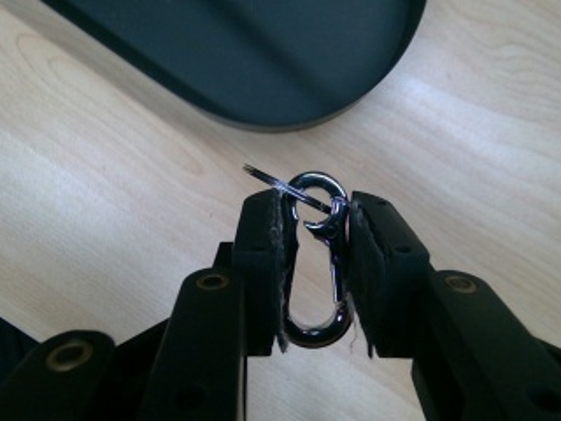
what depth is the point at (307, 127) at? roughly 8.1 inches
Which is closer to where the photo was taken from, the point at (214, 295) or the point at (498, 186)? the point at (214, 295)
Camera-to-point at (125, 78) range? roughly 8.3 inches
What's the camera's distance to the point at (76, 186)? roughly 8.5 inches
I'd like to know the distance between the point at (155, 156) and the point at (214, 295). roughly 6.4 inches
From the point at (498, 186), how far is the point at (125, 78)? roughly 8.6 inches
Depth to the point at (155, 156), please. roughly 8.4 inches
